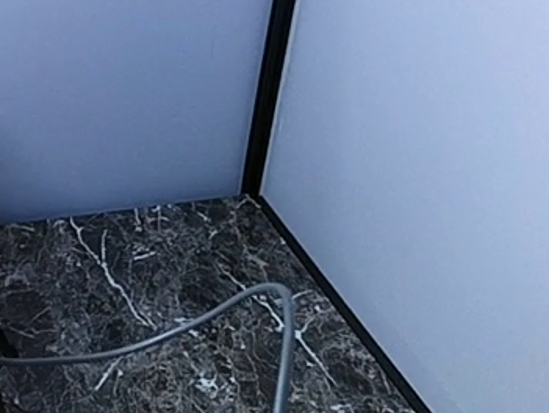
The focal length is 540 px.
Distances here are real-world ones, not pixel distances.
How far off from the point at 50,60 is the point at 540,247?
0.737 meters

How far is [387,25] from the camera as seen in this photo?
696 millimetres

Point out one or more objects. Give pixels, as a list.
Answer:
- cable [287,349]

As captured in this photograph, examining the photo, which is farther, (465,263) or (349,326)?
(349,326)

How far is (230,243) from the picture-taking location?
36.07 inches

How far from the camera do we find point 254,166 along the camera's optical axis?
1075 mm

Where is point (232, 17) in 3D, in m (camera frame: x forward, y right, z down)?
(0.884, -0.073, -0.324)

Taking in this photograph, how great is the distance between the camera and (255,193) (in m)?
1.098

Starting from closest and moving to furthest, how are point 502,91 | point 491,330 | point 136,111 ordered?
point 502,91 → point 491,330 → point 136,111

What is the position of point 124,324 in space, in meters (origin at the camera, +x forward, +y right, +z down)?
(0.717, -0.209, 0.165)

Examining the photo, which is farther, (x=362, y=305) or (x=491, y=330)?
(x=362, y=305)

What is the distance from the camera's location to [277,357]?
72.0 cm

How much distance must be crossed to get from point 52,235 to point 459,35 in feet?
2.259

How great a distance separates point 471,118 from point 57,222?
67.8cm

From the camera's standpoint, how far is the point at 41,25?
29.01 inches

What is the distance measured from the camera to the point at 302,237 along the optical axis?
3.146ft

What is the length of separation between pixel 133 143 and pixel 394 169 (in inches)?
18.53

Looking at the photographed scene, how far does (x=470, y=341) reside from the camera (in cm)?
62.5
